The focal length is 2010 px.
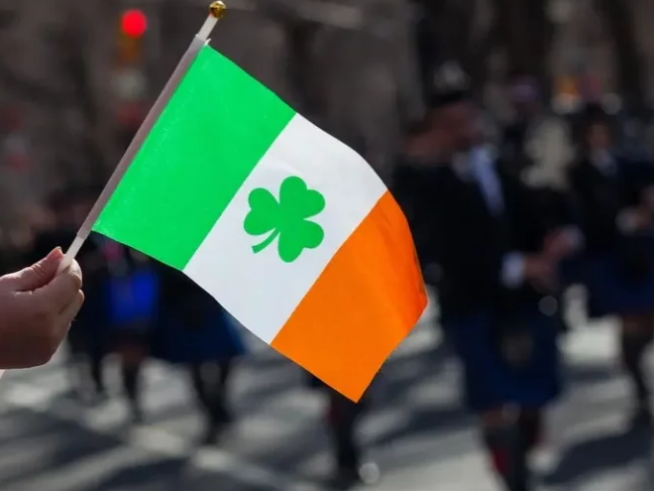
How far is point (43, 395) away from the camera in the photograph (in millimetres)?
18004

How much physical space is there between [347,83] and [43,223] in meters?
34.0

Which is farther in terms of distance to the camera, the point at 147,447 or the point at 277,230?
the point at 147,447

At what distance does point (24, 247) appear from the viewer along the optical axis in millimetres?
19427

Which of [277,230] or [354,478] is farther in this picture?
[354,478]

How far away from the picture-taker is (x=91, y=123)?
164 ft

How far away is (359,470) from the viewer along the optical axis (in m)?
10.3

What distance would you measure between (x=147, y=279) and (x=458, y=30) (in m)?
12.5

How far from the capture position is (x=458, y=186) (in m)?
7.97

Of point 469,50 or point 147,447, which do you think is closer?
point 147,447

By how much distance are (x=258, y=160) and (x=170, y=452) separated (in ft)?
32.1

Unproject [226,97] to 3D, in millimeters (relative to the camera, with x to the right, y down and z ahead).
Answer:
(-132, -194, 2644)

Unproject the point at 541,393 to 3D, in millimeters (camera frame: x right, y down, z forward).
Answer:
(876, 602, 8183)

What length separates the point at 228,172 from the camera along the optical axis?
8.79 feet

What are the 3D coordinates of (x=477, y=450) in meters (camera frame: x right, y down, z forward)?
(0.82, 1.12, 10.94)

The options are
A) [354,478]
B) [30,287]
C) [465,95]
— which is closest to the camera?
[30,287]

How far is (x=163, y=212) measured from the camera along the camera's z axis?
8.73ft

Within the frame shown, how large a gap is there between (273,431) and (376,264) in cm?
1019

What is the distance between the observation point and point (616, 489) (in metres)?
8.99

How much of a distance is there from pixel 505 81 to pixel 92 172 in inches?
1116

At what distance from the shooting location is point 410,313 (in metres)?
2.73

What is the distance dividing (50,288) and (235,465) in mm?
9294

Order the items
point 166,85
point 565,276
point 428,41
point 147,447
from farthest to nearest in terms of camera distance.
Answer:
1. point 428,41
2. point 565,276
3. point 147,447
4. point 166,85
